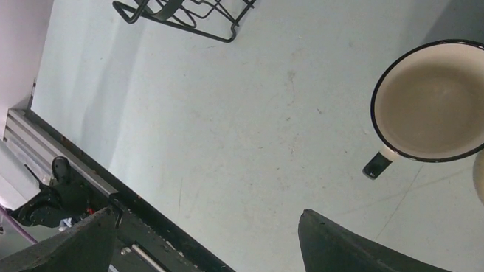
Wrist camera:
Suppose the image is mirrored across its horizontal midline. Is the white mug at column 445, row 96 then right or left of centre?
right
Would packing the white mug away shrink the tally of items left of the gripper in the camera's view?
no
